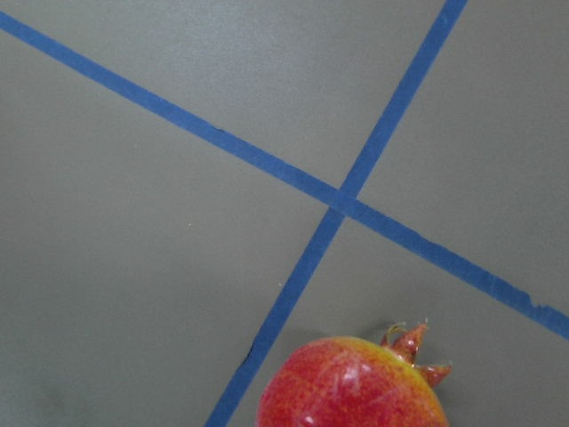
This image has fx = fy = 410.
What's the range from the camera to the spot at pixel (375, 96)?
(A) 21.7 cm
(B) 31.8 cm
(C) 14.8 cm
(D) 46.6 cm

A

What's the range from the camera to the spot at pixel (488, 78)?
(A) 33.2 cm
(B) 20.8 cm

B

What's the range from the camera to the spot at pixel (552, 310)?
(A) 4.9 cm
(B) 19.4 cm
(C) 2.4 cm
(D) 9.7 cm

B

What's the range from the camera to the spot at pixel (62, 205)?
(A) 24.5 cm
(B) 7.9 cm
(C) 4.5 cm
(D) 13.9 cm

A

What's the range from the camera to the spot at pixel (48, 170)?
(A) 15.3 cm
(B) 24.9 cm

B

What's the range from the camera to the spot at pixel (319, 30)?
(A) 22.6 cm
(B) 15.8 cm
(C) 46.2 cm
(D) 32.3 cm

A

